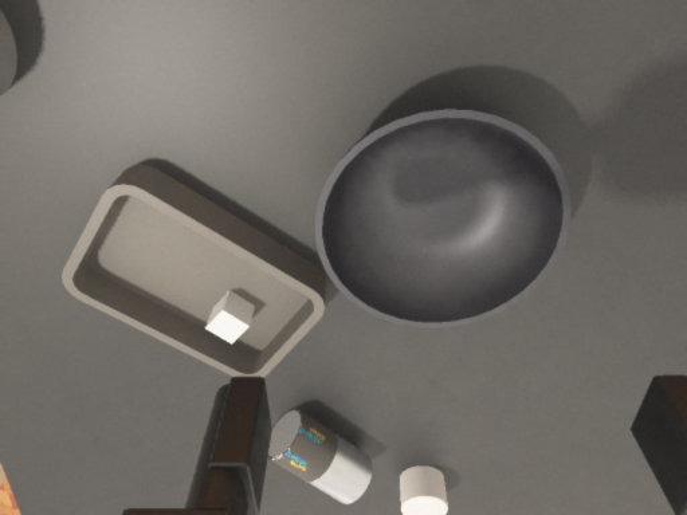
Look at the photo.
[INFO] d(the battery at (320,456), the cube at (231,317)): 10.8 centimetres
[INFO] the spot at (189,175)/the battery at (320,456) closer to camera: the spot at (189,175)
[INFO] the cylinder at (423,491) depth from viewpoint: 33.9 centimetres
